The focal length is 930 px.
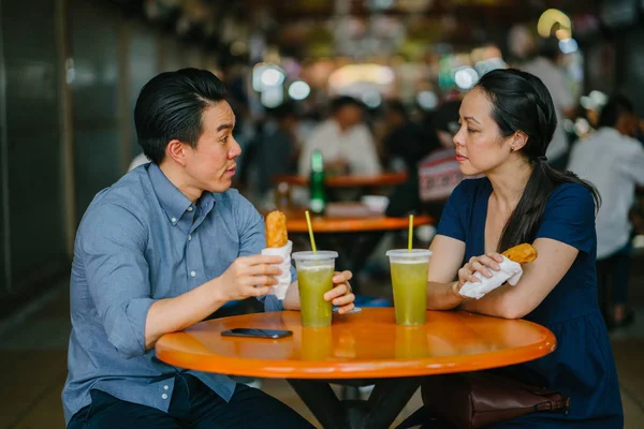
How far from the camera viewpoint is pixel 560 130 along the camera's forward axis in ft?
22.4

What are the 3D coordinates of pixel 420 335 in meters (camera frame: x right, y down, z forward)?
(0.23, 0.28, 2.19)

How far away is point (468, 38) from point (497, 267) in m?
29.6

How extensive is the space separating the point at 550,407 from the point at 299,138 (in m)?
14.2

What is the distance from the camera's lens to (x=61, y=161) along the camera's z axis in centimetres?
816

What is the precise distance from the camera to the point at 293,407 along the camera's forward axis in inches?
171

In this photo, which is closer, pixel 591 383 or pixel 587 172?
pixel 591 383

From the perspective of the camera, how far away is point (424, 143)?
22.1 ft

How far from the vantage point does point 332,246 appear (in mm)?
6016

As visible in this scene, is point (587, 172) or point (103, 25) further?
point (103, 25)

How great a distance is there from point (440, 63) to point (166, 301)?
112ft

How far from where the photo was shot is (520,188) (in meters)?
2.66

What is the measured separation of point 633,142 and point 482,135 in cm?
373

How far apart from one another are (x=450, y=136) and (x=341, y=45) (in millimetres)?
31114

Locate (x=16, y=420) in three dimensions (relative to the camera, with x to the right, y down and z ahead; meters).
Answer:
(-1.38, 0.93, 4.20)

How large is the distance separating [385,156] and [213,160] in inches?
442

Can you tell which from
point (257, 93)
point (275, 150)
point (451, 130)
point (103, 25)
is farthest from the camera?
point (257, 93)

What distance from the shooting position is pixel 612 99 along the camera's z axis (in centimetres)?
623

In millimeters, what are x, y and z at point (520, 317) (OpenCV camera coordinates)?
(506, 265, 2379)

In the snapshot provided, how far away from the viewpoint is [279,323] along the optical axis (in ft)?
7.76

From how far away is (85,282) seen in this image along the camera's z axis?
2389 millimetres

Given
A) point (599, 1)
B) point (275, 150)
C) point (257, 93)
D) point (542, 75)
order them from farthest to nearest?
point (257, 93) → point (599, 1) → point (275, 150) → point (542, 75)
